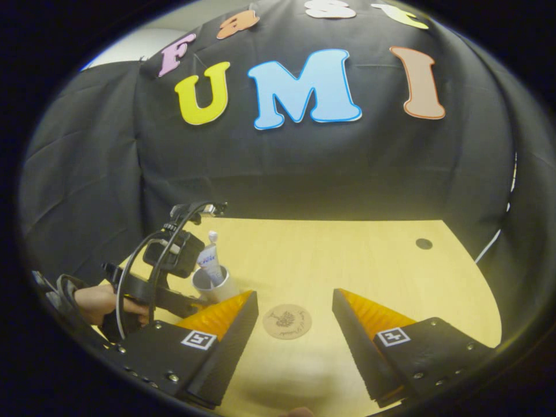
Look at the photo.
Question: Is the spot at pixel (290, 269) or is the spot at pixel (215, 116) the farther one from the camera?
Answer: the spot at pixel (215, 116)

Question: Depth check: which is nearer the camera, the spot at pixel (409, 144) or the spot at pixel (215, 135)?
Answer: The spot at pixel (409, 144) is nearer the lens.

Question: Depth estimate for the spot at pixel (340, 83), please.
Answer: Estimated at 40.7 centimeters.

Question: Between the spot at pixel (409, 144) and the spot at pixel (340, 83), what's the distance?
Answer: roughly 29.4 centimeters

Question: Distance of the spot at pixel (383, 317) from the lens?
Answer: Close to 8.3 centimeters.

Question: Along the viewing direction, how far away is the spot at pixel (200, 336)?
Answer: 6.7 centimeters.

